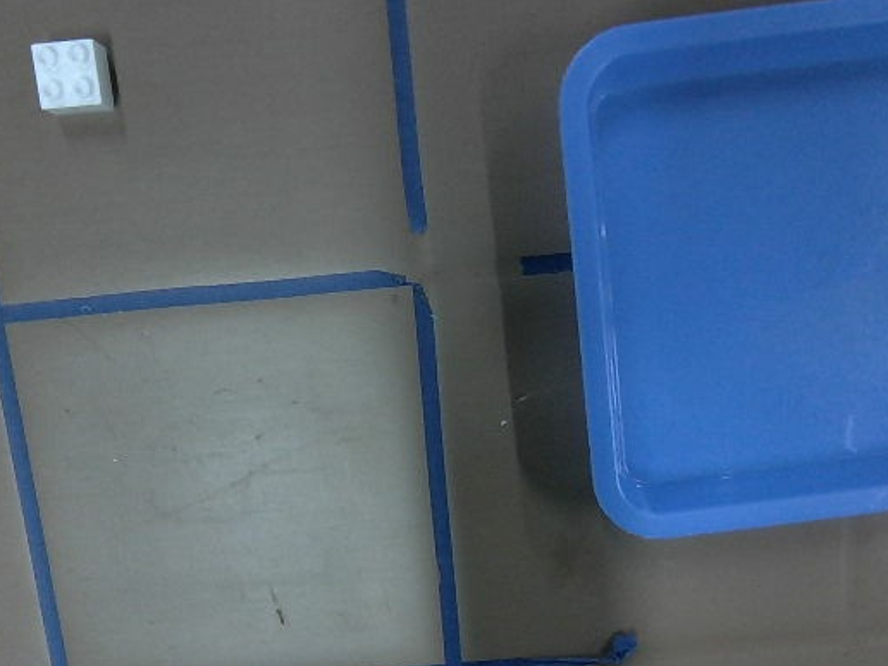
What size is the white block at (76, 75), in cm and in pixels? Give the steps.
True size ≈ 3.6 cm
Endpoints: (37, 79), (109, 73)
Size in the image = sqrt((109 - 37)^2 + (79 - 73)^2) = 72 px
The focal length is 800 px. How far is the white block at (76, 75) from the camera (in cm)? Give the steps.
Distance = focal length * true size / size in the image = 800 * 3.6 / 72 = 40.0 cm
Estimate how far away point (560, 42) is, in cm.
41.7
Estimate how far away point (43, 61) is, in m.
0.405
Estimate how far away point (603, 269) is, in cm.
43.7
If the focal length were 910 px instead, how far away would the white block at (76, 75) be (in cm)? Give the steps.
Distance = focal length * true size / size in the image = 910 * 3.6 / 72 = 45.5 cm
